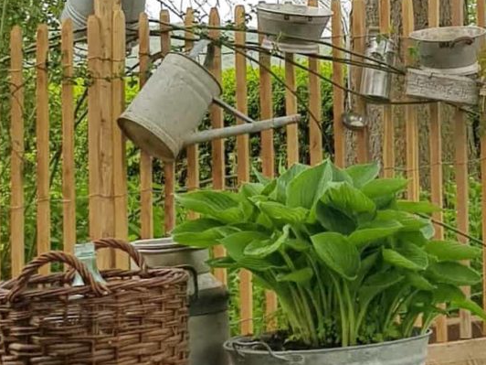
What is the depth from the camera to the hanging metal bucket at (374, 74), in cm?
547.3
